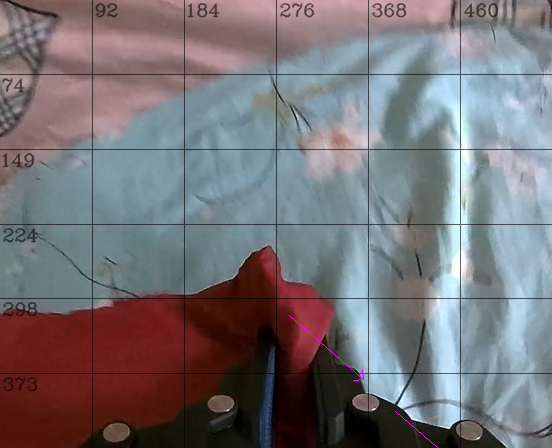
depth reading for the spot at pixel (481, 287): 16.4 cm
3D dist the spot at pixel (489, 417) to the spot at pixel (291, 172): 21.2 cm
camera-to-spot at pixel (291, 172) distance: 25.9 cm
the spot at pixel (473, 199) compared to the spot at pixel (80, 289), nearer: the spot at pixel (473, 199)
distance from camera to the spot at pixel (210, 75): 32.8 cm
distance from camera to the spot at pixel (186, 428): 6.2 cm
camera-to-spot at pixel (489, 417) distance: 12.4 cm
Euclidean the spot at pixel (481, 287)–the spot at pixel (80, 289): 32.8 cm
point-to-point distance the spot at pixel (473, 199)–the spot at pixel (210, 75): 27.3 cm
